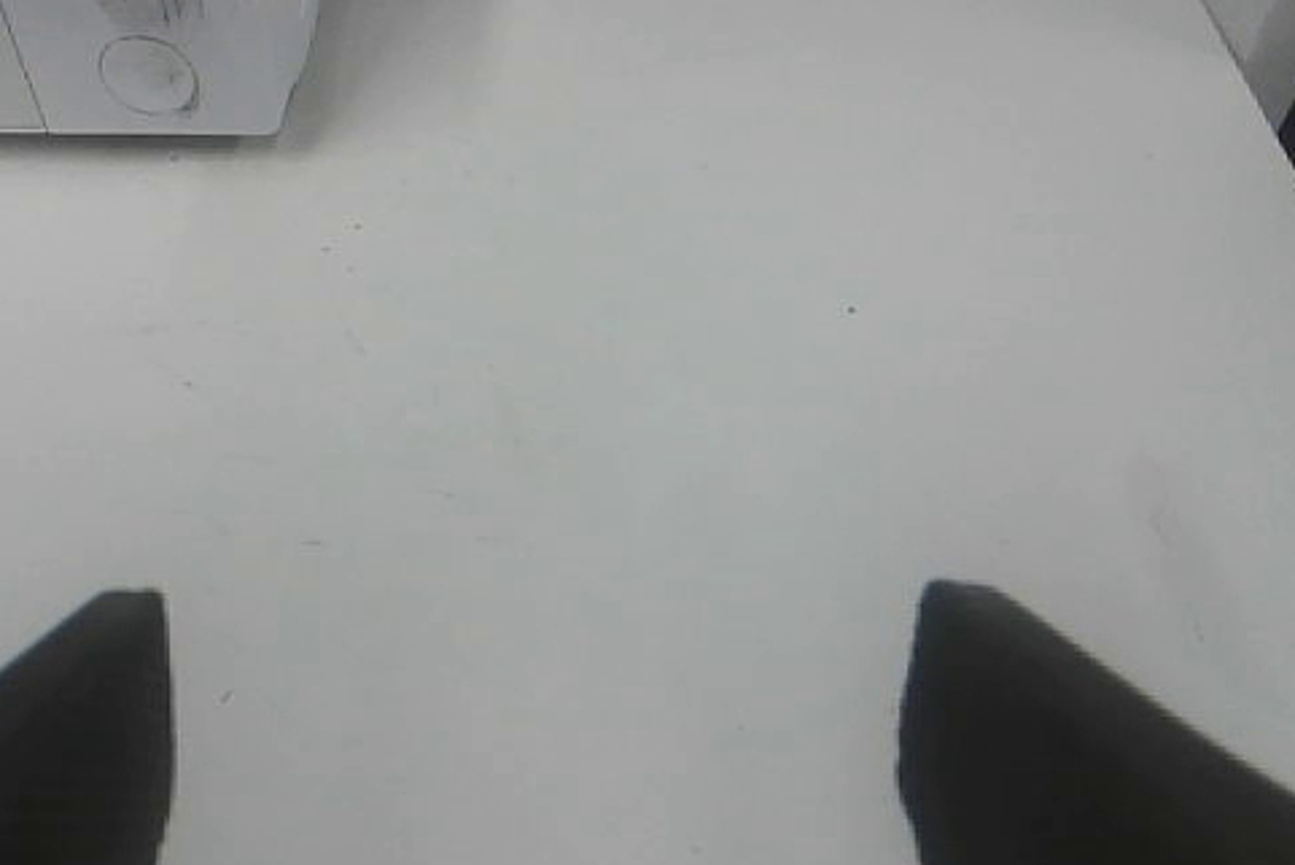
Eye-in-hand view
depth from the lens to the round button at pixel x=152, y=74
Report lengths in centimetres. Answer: 51.2 cm
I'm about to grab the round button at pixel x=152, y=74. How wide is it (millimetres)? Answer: 36 mm
